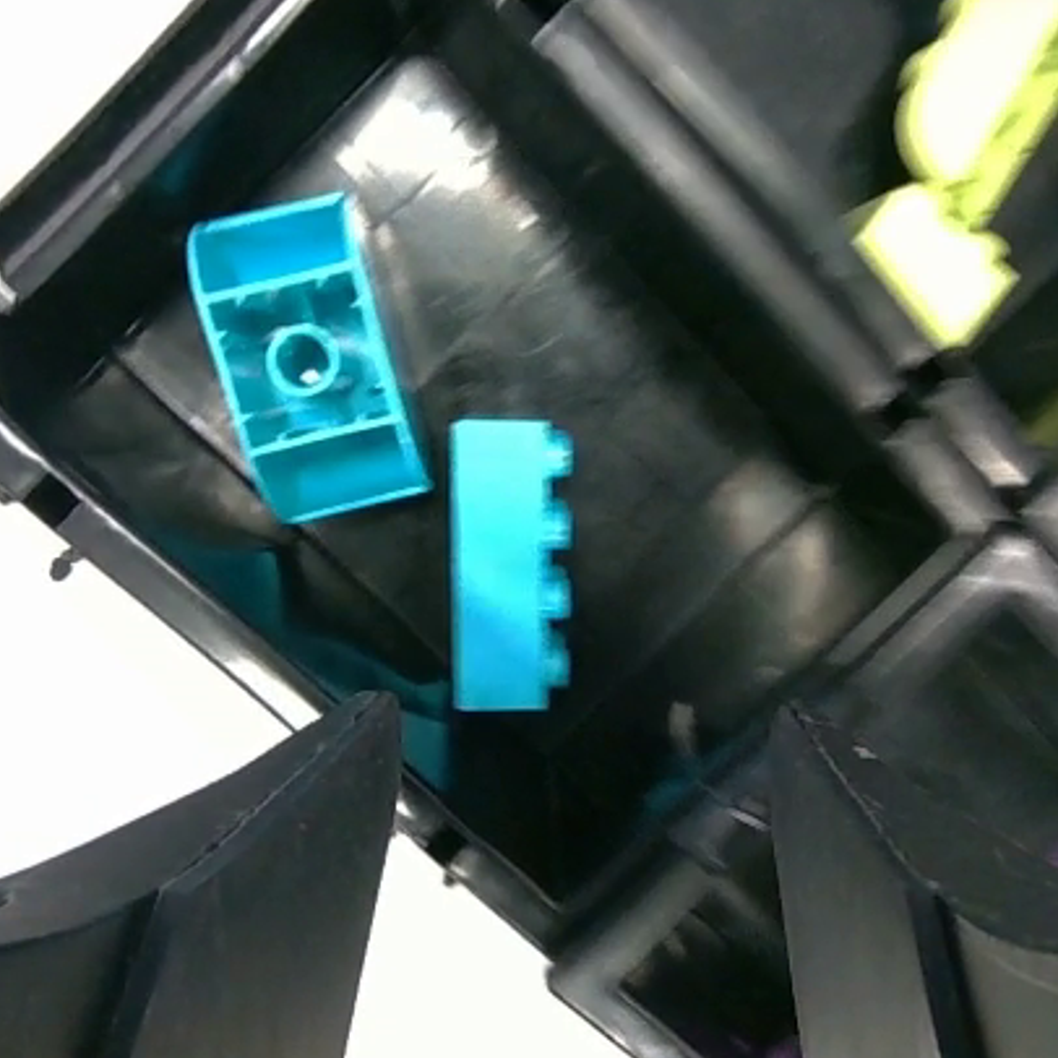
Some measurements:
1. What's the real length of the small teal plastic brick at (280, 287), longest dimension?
~6.1 cm.
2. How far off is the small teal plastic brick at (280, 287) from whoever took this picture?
~19.2 cm.
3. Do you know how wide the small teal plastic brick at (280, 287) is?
~3.3 cm.
